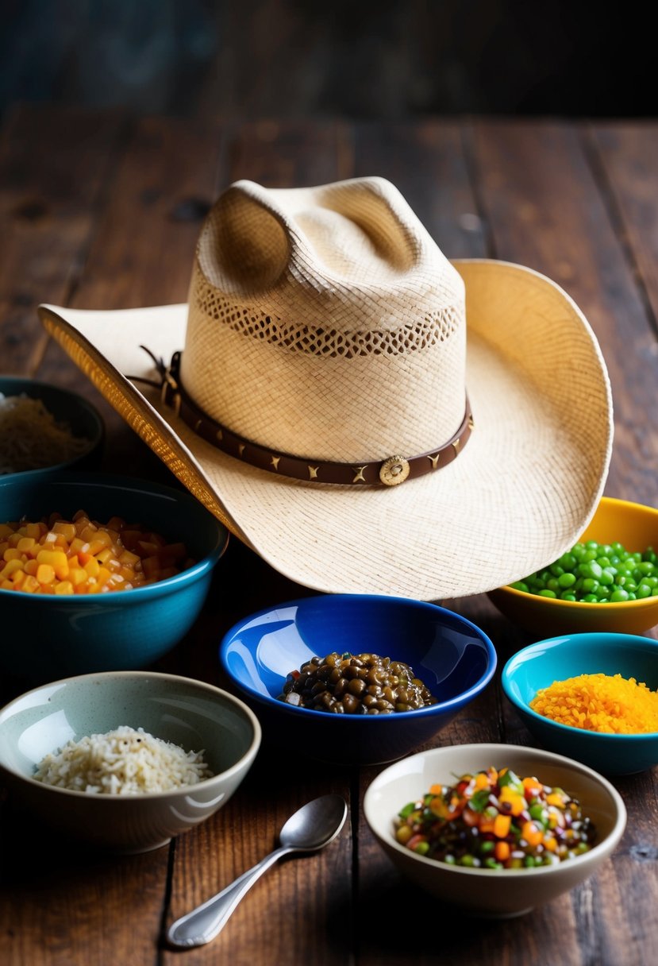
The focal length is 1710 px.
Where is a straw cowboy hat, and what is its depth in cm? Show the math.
Pixel: (363, 394)
Endpoints: (48, 305), (599, 483)
Size in the image = √((599 − 48)² + (483 − 305)²) = 579 px
True size ≈ 35.1 cm
Distance from the camera = focal length × true size ÷ size in the image = 1710 × 35.1 ÷ 579 = 103.7 cm
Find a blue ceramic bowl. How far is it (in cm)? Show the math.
Pixel: (357, 633)
Endpoints: (226, 671), (494, 667)
Size in the image = √((494 − 226)² + (671 − 667)²) = 268 px
True size ≈ 14.9 cm
Distance from the camera = focal length × true size ÷ size in the image = 1710 × 14.9 ÷ 268 = 95.1 cm
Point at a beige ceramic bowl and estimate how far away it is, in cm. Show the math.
Pixel: (487, 880)
Endpoints: (366, 814), (621, 836)
Size in the image = √((621 − 366)² + (836 − 814)²) = 256 px
True size ≈ 12.4 cm
Distance from the camera = focal length × true size ÷ size in the image = 1710 × 12.4 ÷ 256 = 82.8 cm
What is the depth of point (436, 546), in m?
1.003
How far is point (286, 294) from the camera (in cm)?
100.0
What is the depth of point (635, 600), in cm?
98.4
